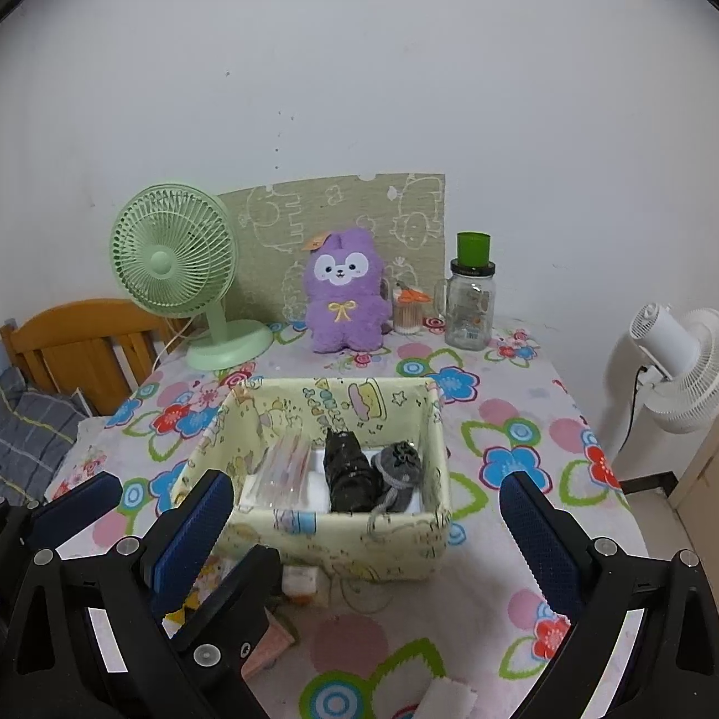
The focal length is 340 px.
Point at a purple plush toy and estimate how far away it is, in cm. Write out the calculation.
Location: (347, 299)
Edges: (305, 292), (381, 288)
Size in pixels = sqrt((381 - 305)^2 + (292 - 288)^2) = 76 px
Real size: about 12.7 cm
Distance = focal length * real size / size in pixels = 340 * 12.7 / 76 = 56.8 cm
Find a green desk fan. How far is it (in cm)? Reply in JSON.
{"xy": [181, 277], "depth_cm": 41.9}
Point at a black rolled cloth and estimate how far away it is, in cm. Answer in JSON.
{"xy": [349, 470], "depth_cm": 27.1}
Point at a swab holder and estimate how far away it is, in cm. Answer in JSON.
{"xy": [407, 313], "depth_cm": 58.2}
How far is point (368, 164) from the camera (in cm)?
51.7
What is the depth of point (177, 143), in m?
0.482
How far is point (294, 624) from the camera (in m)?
0.211
